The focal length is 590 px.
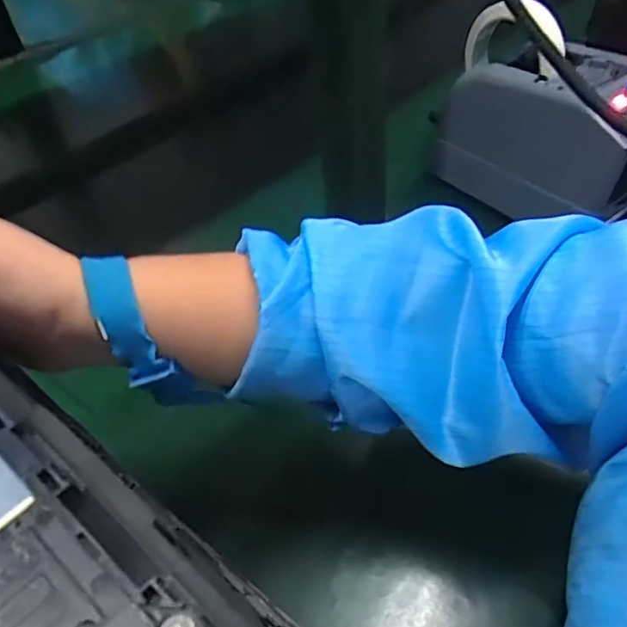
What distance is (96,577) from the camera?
86mm

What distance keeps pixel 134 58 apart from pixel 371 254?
127.8 cm

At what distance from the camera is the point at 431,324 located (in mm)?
287

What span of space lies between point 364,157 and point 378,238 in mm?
225

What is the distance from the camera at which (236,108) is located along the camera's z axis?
0.995m

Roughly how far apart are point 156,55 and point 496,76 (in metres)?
1.095

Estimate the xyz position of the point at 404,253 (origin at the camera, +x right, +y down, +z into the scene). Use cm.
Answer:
(4.6, -2.9, 29.1)

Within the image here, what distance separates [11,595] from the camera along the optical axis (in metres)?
0.085

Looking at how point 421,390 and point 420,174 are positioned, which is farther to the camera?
point 420,174

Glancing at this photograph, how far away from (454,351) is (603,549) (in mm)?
115

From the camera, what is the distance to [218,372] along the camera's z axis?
0.298 metres

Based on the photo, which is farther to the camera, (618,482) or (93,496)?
(618,482)

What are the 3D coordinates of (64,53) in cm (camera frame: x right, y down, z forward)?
(-49.8, -52.1, 129.8)

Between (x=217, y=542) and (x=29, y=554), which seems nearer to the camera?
(x=29, y=554)

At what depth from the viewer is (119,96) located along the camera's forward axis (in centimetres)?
137.3

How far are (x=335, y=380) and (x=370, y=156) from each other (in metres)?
0.274

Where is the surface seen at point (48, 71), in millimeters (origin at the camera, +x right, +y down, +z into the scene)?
(-531, -486, 1304)

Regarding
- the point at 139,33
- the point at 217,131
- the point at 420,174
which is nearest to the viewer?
the point at 420,174

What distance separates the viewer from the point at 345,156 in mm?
502

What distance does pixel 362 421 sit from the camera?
31.0cm

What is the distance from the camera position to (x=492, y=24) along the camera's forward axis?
54.5 cm

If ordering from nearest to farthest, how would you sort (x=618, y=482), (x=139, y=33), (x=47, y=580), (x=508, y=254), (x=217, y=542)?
(x=47, y=580) → (x=618, y=482) → (x=508, y=254) → (x=217, y=542) → (x=139, y=33)

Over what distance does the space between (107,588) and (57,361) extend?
0.221m
